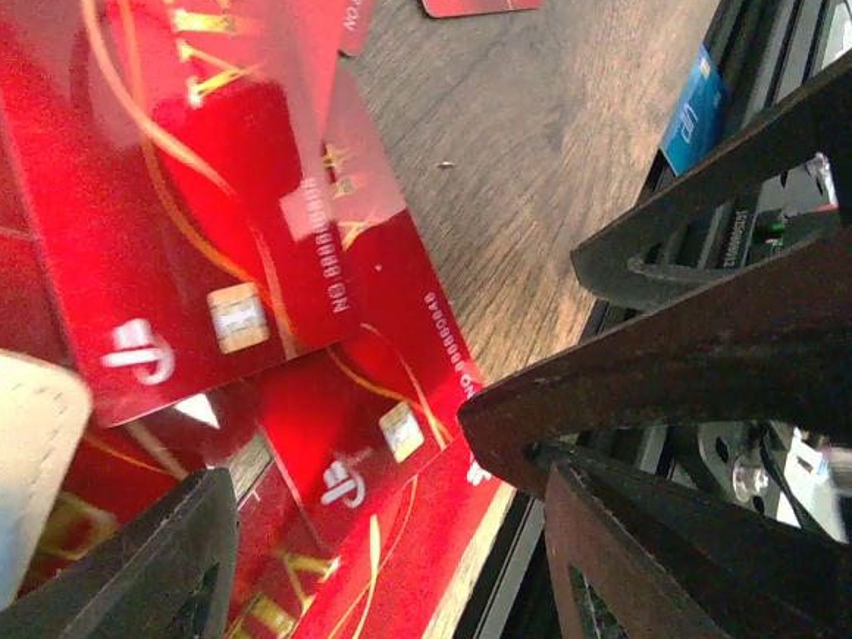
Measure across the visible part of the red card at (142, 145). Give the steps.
True size ≈ 5.4 cm
Edge pixels: (21, 182), (307, 97)
Size in the image = √((307 − 21)² + (182 − 97)²) = 298 px
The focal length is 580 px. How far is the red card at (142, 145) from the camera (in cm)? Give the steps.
Distance from the camera = focal length × true size / size in the image = 580 × 5.4 / 298 = 10.5 cm
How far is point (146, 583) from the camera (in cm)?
6.2
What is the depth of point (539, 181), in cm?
16.6
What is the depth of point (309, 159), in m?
0.115
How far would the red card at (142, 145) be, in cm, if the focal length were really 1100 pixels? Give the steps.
Distance from the camera = focal length × true size / size in the image = 1100 × 5.4 / 298 = 19.9 cm
